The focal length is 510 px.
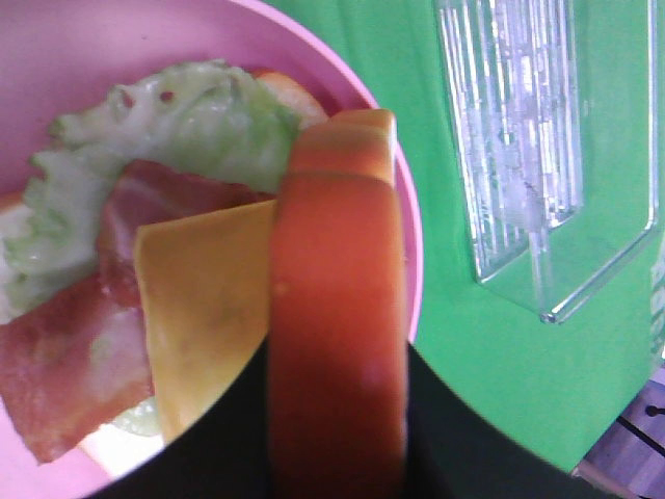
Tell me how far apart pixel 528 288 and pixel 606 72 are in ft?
0.53

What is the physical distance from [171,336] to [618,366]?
0.45m

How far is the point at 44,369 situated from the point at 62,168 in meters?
0.05

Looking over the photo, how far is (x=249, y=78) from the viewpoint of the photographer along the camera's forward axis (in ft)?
0.54

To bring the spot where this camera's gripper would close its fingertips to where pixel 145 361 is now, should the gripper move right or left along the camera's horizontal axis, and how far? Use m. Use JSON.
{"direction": "left", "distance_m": 0.055}

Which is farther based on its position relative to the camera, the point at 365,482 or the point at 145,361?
the point at 145,361

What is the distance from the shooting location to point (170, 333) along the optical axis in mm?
132

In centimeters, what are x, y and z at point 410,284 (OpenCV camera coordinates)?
(3.5, 2.5, 22.2)

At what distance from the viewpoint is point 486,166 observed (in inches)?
11.13

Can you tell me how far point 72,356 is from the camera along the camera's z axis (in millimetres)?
138

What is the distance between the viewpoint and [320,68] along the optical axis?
17.6cm

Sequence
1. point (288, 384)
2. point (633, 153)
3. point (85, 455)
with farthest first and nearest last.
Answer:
point (633, 153), point (85, 455), point (288, 384)

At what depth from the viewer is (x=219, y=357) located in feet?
0.43

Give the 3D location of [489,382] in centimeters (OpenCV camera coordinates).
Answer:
(10.3, 10.0, 33.3)

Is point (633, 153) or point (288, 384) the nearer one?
point (288, 384)

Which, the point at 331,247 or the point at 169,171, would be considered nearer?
the point at 331,247

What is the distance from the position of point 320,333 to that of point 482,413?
1.000 ft

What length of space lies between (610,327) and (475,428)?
421mm

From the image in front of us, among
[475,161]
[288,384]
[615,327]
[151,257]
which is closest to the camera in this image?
[288,384]

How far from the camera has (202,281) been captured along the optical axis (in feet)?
0.44

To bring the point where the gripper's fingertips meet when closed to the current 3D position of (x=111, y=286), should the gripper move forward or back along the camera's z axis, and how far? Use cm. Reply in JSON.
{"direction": "forward", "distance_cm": 2.1}

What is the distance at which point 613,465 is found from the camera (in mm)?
2104

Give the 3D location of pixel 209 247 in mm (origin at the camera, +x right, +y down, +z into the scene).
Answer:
(-32, 6, 136)

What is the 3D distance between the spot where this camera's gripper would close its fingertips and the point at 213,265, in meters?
0.04

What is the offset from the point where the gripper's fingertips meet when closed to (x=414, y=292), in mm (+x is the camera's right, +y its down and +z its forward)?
(36, -3, 102)

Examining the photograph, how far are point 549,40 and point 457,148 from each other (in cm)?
9.9

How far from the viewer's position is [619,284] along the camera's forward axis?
0.43m
